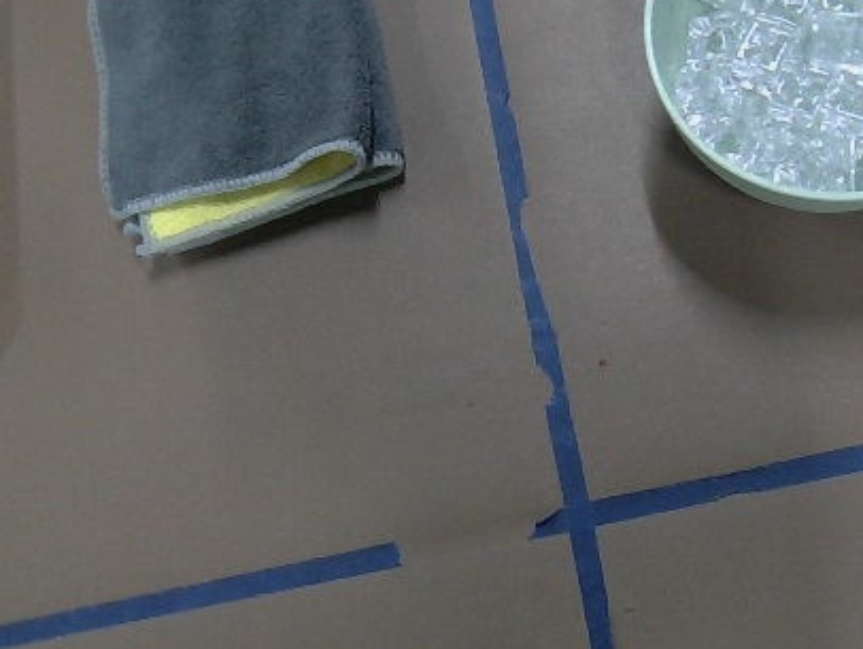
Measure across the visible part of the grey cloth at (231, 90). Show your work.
Physical span ≈ 12.4 cm
Edges: (102, 123), (383, 53)
Apparent span = √((383 - 102)² + (123 - 53)²) = 290 px
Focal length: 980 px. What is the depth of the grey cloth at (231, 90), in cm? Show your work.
Distance from the camera = focal length × physical span / apparent span = 980 × 12.4 / 290 = 41.9 cm
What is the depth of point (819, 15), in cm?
36.0
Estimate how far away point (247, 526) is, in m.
0.394
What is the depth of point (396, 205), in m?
0.409
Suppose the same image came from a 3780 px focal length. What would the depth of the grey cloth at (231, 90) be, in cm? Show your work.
Distance from the camera = focal length × physical span / apparent span = 3780 × 12.4 / 290 = 161.6 cm
